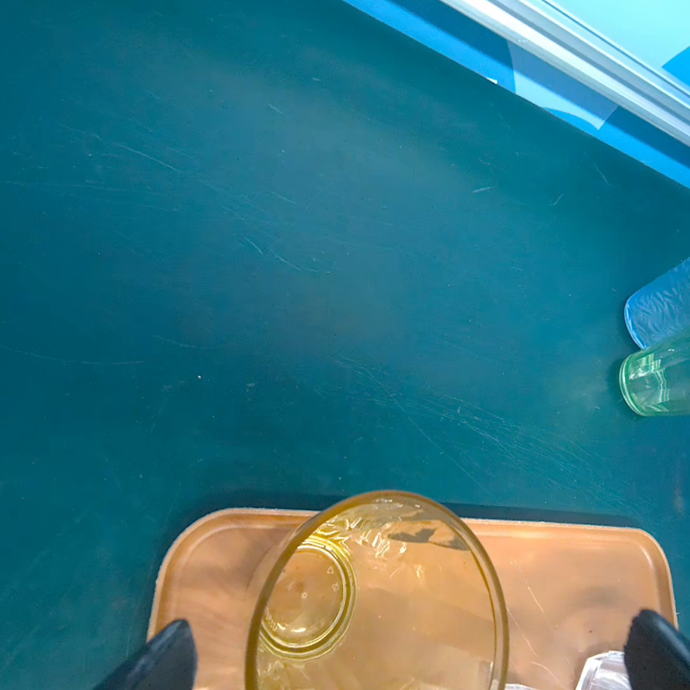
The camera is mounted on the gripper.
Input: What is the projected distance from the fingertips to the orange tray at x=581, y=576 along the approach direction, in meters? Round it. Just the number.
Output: 0.17
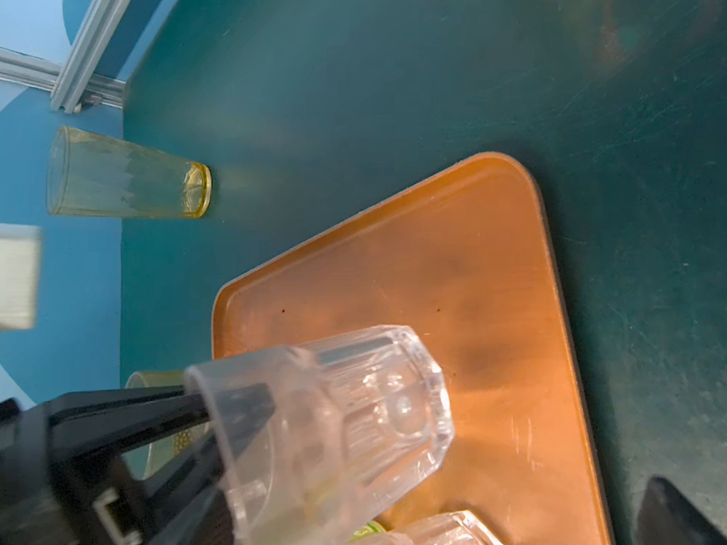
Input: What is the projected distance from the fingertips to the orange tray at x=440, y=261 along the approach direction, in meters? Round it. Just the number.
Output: 0.20
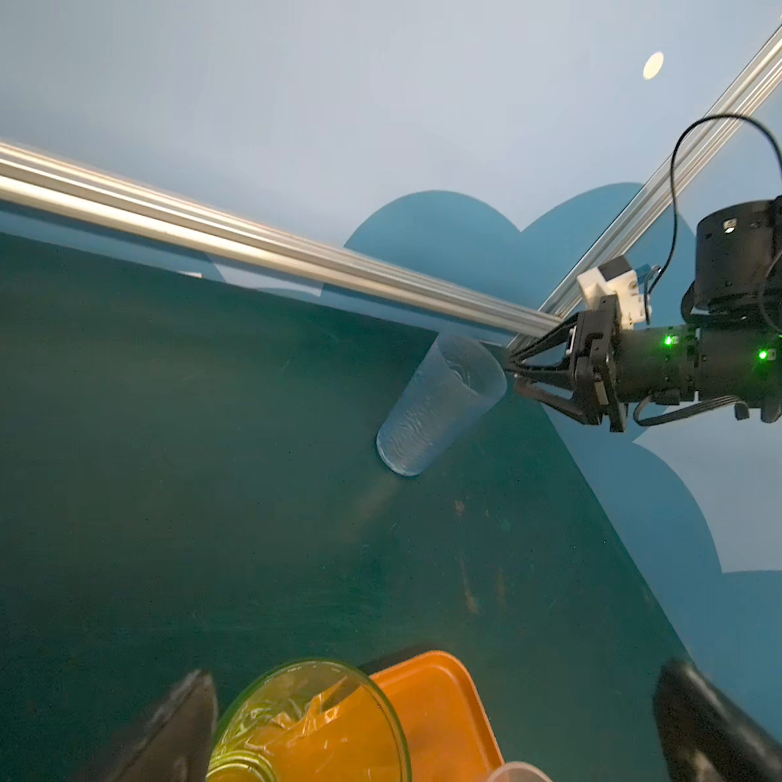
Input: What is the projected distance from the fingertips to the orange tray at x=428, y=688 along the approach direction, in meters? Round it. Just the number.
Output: 0.17
